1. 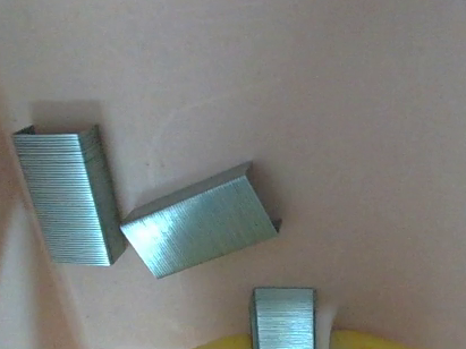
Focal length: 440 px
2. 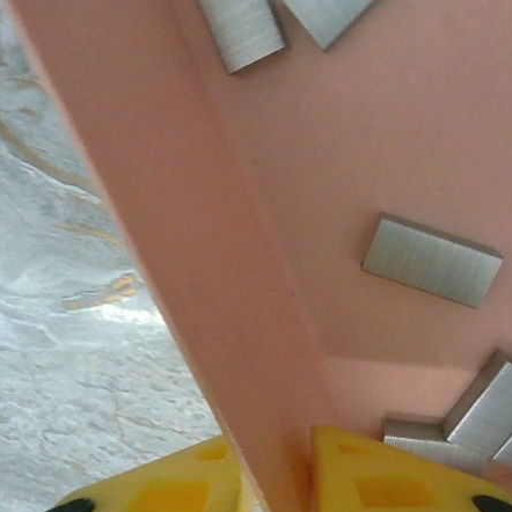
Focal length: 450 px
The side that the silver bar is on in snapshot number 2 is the right.
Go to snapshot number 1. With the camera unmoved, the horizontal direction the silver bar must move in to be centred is right.
